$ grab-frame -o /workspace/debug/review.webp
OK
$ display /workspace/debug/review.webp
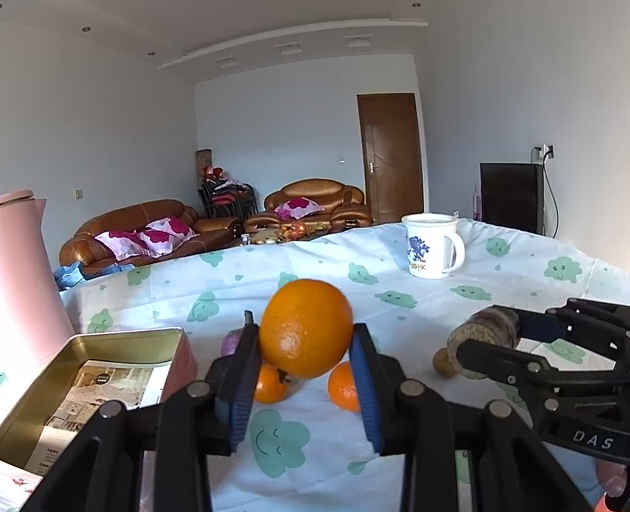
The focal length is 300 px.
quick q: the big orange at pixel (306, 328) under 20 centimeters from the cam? yes
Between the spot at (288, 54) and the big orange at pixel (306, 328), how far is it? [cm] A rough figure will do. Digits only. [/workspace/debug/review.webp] 466
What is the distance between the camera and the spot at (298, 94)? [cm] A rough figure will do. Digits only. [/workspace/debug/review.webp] 408
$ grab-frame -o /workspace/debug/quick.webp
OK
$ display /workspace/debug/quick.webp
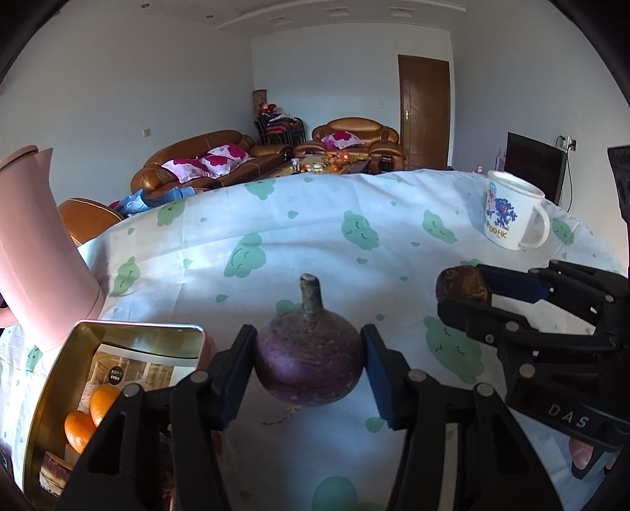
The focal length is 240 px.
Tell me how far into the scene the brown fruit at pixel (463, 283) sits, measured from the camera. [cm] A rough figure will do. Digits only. 12
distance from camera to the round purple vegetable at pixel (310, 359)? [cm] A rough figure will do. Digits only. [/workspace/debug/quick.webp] 9
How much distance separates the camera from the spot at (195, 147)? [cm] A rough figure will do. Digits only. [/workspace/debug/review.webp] 432
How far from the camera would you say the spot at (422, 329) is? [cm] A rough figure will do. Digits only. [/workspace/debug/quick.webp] 18
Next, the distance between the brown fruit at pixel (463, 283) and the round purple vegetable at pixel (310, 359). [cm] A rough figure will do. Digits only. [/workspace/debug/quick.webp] 10
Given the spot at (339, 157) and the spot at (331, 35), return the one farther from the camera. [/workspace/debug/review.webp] spot at (339, 157)
